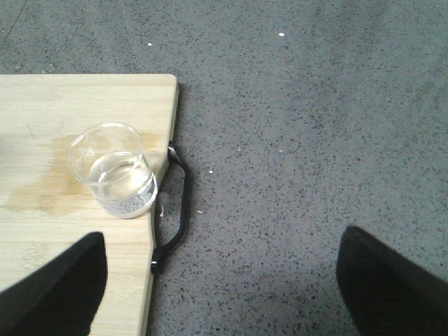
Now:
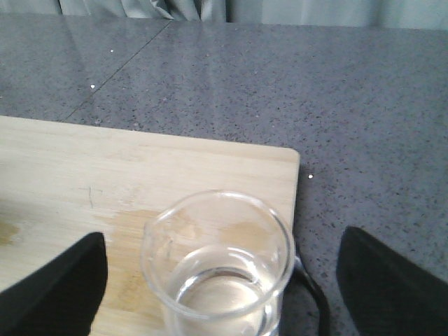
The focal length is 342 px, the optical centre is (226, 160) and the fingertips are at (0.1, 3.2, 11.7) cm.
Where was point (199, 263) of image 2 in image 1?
[105, 163]
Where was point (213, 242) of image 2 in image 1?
[109, 151]
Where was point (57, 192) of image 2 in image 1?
[6, 131]
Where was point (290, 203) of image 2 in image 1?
[168, 115]
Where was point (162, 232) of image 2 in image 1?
[77, 150]
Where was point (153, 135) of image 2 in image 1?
[66, 76]
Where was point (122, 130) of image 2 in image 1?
[41, 74]
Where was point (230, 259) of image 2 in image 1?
[121, 158]
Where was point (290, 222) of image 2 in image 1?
[168, 128]
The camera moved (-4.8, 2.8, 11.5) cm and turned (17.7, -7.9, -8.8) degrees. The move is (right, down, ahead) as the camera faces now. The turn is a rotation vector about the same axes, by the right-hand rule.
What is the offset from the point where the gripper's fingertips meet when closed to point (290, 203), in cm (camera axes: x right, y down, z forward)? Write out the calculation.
In image 1: (168, 115)
Lens distortion: small
With the camera's turn undone = (168, 115) rotated by (-17.7, 7.9, 8.8) degrees = (215, 216)
Disparity in x = 215 - 290 = -75 px
Pixels from centre = 215 - 226 = -11 px
Depth = (focal length * move right - pixels from centre * move ahead) / disparity = (342 * (-4.8) - (-11) * 11.5) / (-75) = (-1641.6 - (-126.5)) / (-75) = -1515.1 / (-75) = 20.2 cm
Right of the camera = (x - centre x) * depth / focal length = (290 - 226) * 20.2 / 342 = 3.8 cm
Down from the camera = (y - centre y) * depth / focal length = (203 - 160) * 20.2 / 342 = 2.5 cm
From the fingertips = (right, down, depth) - fingertips = (3.8, 2.5, 20.2) - (0.1, 3.2, 11.7) = (3.7, -0.7, 8.5) cm
If I closed now, would that point be between the fingertips? no
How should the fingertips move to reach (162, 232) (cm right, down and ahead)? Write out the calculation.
In image 1: (77, 150)
Lens distortion: small, but there's too little parallax to triangulate reliably
Depth: about 12.6 cm
Right of the camera = (x - centre x) * depth / focal length = (162 - 226) * 12.6 / 342 = -2.4 cm
Down from the camera = (y - centre y) * depth / focal length = (232 - 160) * 12.6 / 342 = 2.7 cm
From the fingertips = (right, down, depth) - fingertips = (-2.4, 2.7, 12.6) - (0.1, 3.2, 11.7) = (-2.5, -0.5, 0.9) cm
If I closed now, would that point be between the fingertips? maybe
